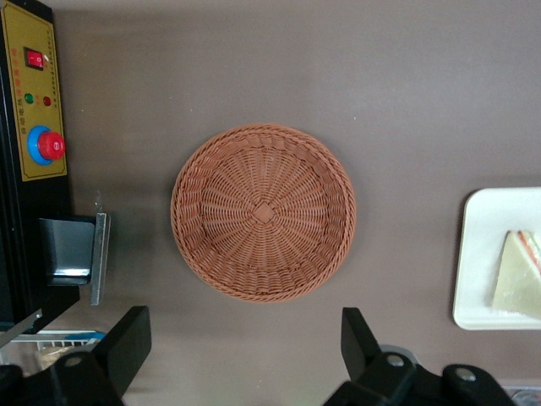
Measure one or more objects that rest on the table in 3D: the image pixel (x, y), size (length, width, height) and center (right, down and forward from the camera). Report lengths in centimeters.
- round wicker basket: [266, 212]; [28.1, 28.1, 5.9]; [-1.2, 1.8, 54.3] cm

